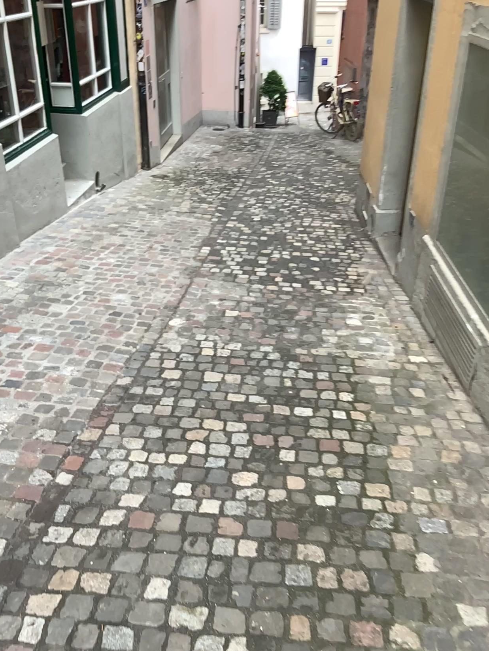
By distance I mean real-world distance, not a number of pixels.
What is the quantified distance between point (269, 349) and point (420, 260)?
130 centimetres

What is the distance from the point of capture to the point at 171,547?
220 centimetres

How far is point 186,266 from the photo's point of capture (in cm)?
485

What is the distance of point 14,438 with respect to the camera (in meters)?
2.76

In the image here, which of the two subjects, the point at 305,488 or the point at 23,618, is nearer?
the point at 23,618

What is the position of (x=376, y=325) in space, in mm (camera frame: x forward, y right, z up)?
(4091, 851, -2)

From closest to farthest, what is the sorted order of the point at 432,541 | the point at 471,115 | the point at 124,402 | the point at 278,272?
the point at 432,541 < the point at 124,402 < the point at 471,115 < the point at 278,272

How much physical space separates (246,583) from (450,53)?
325 centimetres

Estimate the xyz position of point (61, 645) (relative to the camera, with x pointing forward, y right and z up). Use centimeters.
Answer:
(181, -53, -93)

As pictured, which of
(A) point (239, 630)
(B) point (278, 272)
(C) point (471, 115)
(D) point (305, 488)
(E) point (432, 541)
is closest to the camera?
(A) point (239, 630)

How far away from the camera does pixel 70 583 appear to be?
2031mm

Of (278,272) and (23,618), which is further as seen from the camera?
(278,272)

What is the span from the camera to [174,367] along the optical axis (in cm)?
346

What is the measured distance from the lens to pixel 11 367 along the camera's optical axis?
3339 mm

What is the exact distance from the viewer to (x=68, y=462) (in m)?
2.64

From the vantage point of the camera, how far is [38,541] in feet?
7.19

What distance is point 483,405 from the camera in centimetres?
312

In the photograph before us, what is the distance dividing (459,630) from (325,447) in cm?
102

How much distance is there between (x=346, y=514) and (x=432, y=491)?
0.40 metres

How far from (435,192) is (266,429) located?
6.97ft

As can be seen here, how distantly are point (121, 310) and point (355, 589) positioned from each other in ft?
8.29

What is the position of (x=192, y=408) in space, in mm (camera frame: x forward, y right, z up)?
(3083, -255, -409)

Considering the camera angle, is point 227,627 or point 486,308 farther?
point 486,308
